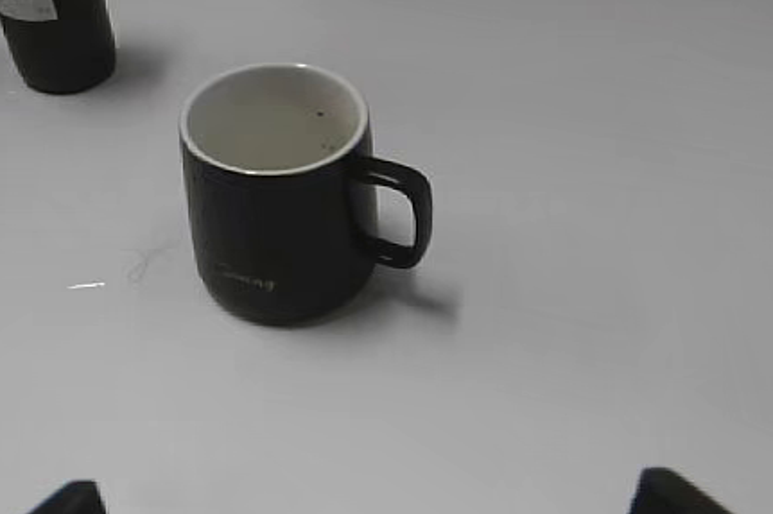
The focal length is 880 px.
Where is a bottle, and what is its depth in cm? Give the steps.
Position in the image: (49, 2)
Edge pixels: (3, 33), (104, 8)
Size in the image = sqrt((104 - 3)^2 + (33 - 8)^2) = 104 px
True size ≈ 5.7 cm
Distance from the camera = focal length * true size / size in the image = 880 * 5.7 / 104 = 48.2 cm
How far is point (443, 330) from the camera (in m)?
0.413
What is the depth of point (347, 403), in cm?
38.6
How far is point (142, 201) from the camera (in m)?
0.466
